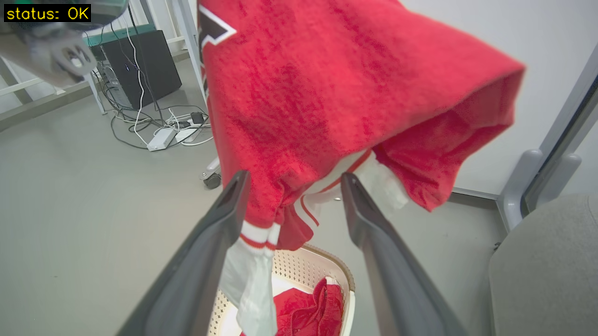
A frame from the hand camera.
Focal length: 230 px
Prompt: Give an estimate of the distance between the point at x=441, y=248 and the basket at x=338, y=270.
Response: 35.4 centimeters

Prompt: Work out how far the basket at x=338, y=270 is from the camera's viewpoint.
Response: 44.5 centimeters

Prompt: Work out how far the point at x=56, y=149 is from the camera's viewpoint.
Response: 130.0 centimeters

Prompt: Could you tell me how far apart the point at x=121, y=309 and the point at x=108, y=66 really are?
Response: 146.2 centimeters

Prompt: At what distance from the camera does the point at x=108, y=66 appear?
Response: 136.1 centimeters

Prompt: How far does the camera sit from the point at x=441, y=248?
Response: 61.1 centimeters

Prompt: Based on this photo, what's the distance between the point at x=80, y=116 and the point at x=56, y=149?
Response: 53.1 centimeters

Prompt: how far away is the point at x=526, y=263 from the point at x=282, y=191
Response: 43.4 centimeters

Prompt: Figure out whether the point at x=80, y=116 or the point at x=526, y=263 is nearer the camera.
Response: the point at x=526, y=263

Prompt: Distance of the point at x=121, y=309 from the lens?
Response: 55.2 centimeters

